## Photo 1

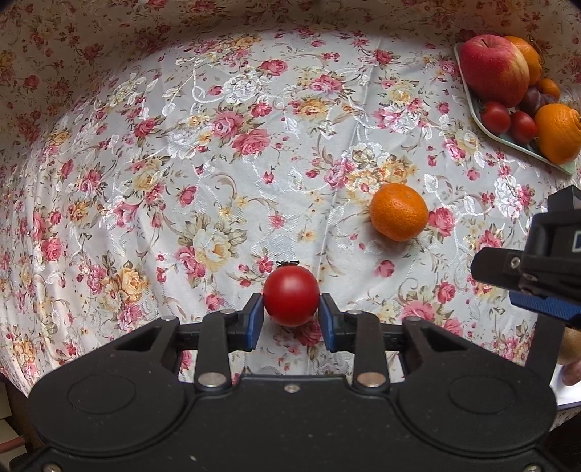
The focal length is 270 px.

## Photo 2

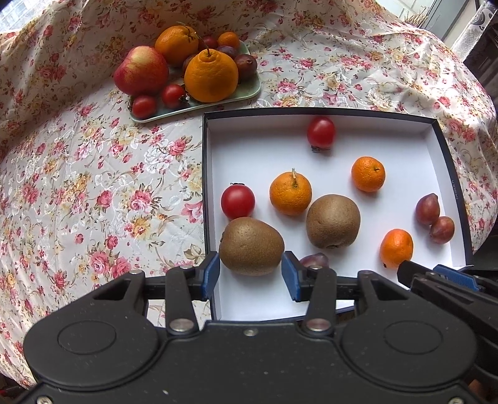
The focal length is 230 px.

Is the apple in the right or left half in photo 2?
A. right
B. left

B

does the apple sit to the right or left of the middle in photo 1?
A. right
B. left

A

